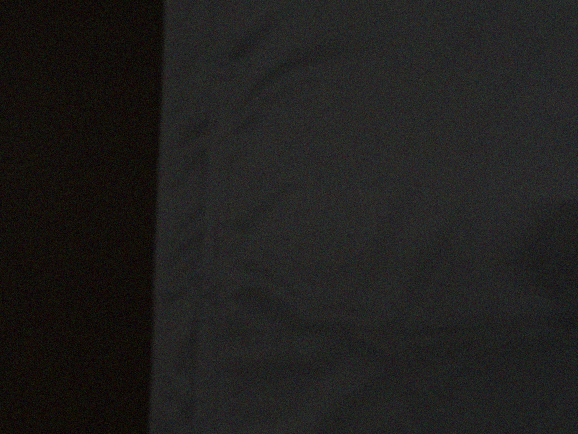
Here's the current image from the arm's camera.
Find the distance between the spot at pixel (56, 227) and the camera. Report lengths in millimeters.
Approximately 601 mm.
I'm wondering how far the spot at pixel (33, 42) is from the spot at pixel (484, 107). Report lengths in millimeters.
Approximately 418 mm.
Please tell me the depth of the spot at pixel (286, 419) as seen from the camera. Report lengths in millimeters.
Approximately 641 mm.
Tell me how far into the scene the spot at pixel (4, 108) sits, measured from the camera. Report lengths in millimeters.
Approximately 588 mm.
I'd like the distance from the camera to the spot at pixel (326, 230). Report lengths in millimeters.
Approximately 637 mm.
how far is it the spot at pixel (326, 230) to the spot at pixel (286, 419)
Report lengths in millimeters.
Approximately 183 mm.
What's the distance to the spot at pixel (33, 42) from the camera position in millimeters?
Approximately 589 mm.
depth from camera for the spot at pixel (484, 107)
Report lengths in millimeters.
Approximately 653 mm.
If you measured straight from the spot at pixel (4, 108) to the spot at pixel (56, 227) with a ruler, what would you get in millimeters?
Approximately 117 mm.
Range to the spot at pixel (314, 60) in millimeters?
Approximately 626 mm.
